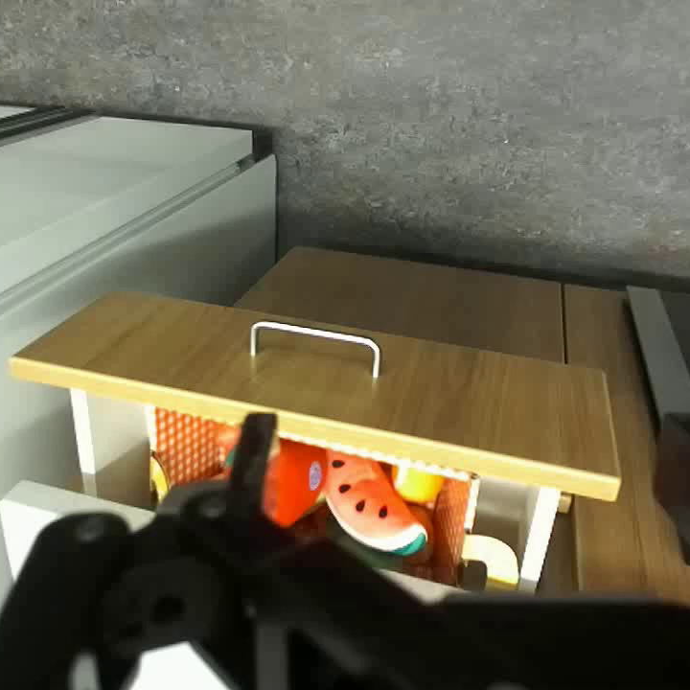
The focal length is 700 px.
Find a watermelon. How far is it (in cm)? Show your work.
Pixel: (379, 523)
Endpoints: (340, 525), (393, 487)
Size in the image = √((393 − 340)² + (525 − 487)²) = 65 px
Physical size ≈ 5.2 cm
Depth = focal length × physical size / size in the image = 700 × 5.2 / 65 = 56.0 cm
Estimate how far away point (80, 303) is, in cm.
75.6
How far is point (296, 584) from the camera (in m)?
0.09
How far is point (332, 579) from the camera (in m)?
0.09
